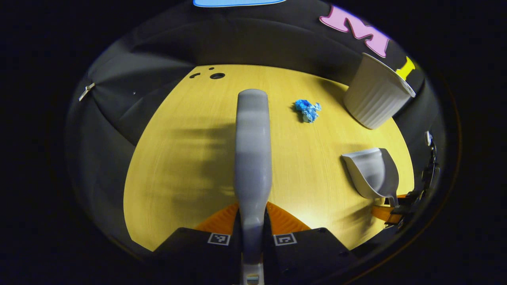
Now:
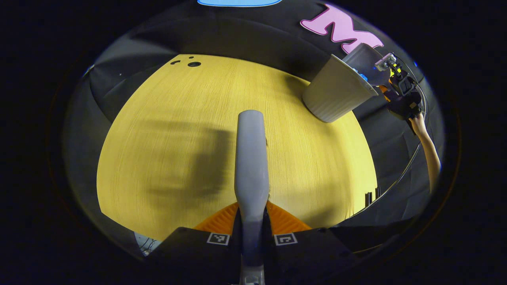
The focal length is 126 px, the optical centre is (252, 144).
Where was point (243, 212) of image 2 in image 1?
on the gripper
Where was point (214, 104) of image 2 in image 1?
hidden
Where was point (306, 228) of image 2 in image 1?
on the gripper
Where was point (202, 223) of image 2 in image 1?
on the gripper
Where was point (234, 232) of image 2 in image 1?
on the gripper
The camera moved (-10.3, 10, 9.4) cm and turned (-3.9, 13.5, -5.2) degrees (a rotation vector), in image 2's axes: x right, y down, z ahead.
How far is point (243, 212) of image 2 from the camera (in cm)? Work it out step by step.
In image 1: it moves with the camera, so can't triangulate
Depth ≈ 10.5 cm
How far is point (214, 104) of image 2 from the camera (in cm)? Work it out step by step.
In image 1: hidden, so can't triangulate
Depth ≈ 30.2 cm
